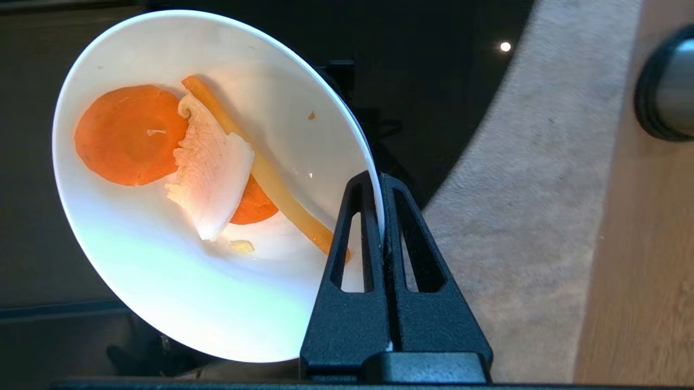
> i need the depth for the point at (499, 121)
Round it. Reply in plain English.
The point at (499, 121) appears at a camera distance of 72 centimeters.
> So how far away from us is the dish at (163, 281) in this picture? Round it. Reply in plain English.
From where the picture was taken, the dish at (163, 281) is about 15 centimeters away.
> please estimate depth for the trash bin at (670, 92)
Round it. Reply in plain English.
The depth of the trash bin at (670, 92) is 66 centimeters.
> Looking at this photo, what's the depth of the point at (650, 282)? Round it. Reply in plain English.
The range from the camera to the point at (650, 282) is 85 centimeters.
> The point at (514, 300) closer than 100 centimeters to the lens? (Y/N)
Y
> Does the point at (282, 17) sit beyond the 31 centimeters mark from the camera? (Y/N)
N
